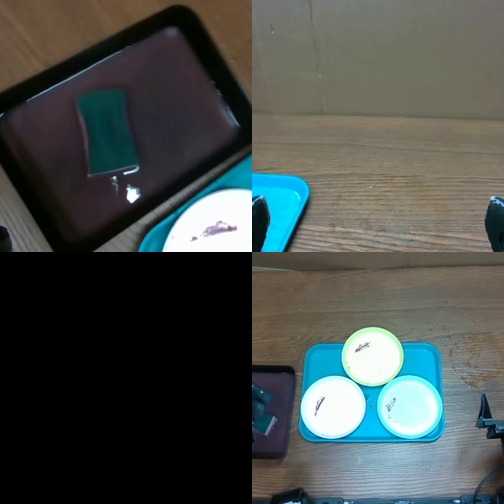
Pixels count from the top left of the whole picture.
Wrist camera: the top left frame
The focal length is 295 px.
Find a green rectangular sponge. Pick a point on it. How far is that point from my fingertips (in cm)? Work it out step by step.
Where the fingertips would meet: pixel (150, 243), depth ≈ 9.5 cm
Green rectangular sponge: pixel (108, 131), depth ≈ 34.8 cm
Forward = object depth − fingertip depth = 34.8 − 9.5 = 25.3 cm
Right of the fingertips ≈ -5.3 cm
Down from the fingertips ≈ -4.4 cm
Straight-line distance = √(forward² + right² + down²) = √(25.3² + (-5.3)² + (-4.4)²) = 26.2 cm
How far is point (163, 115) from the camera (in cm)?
36.3
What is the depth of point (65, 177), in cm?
33.4
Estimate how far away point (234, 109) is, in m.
0.376
